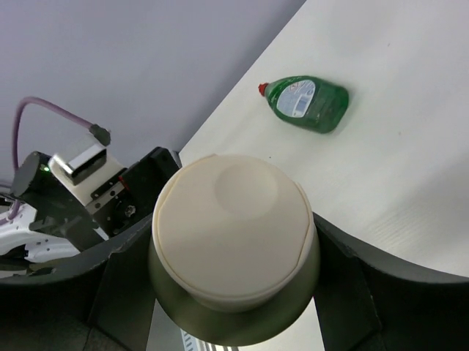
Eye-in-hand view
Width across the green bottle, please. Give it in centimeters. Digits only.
9.1

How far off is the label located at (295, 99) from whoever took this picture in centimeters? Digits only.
51.5

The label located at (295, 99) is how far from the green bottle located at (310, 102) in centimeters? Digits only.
3.8

